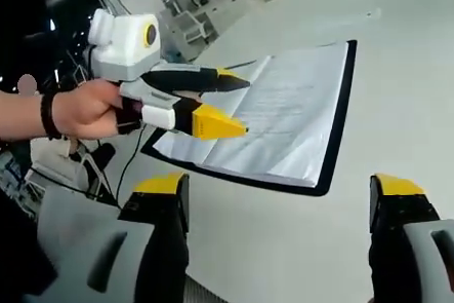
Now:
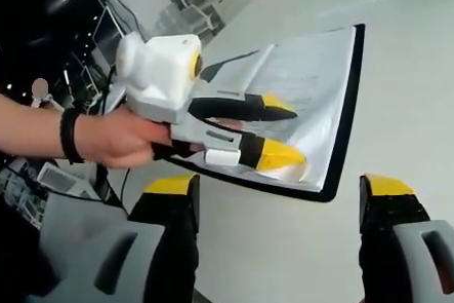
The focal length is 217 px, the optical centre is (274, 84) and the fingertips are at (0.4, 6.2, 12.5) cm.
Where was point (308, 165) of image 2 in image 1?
[303, 163]
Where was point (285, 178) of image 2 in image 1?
[281, 175]
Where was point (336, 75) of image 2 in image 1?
[330, 85]
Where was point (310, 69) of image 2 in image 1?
[306, 79]
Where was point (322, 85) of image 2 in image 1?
[317, 94]
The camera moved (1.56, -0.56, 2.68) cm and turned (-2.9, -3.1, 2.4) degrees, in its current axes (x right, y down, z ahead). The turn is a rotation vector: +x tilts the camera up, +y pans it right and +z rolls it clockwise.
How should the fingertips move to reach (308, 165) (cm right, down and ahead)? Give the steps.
Same point in image 1: (303, 163)
Lens distortion: small
Without the rotation = (303, 163) rotated by (2.9, 3.1, -2.4) degrees = (317, 150)
Disparity in y = 150 - 165 = -15 px
Pixels from centre = 150 - 84 = 66 px
Depth = (focal length * move down - pixels from centre * move ahead) / disparity = (217 * (-0.56) - 66 * 2.68) / (-15) = (-121.52 - 176.88) / (-15) = -298.4 / (-15) = 19.9 cm
Right of the camera ≈ 3.3 cm
Down from the camera ≈ 7.8 cm
Offset = (right, down, depth) - fingertips = (3.3, 7.8, 19.9) - (0.4, 6.2, 12.5) = (2.9, 1.6, 7.4) cm
Between the fingers? no
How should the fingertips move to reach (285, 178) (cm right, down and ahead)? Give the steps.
Same point in image 1: (281, 175)
Lens distortion: small
Without the rotation = (281, 175) rotated by (2.9, 3.1, -2.4) degrees = (296, 162)
Disparity in y = 162 - 178 = -16 px
Pixels from centre = 162 - 84 = 78 px
Depth = (focal length * move down - pixels from centre * move ahead) / disparity = (217 * (-0.56) - 78 * 2.68) / (-16) = (-121.52 - 209.04) / (-16) = -330.56 / (-16) = 20.7 cm
Right of the camera ≈ 1.1 cm
Down from the camera ≈ 9.5 cm
Offset = (right, down, depth) - fingertips = (1.1, 9.5, 20.7) - (0.4, 6.2, 12.5) = (0.7, 3.3, 8.2) cm
Between the fingers? no
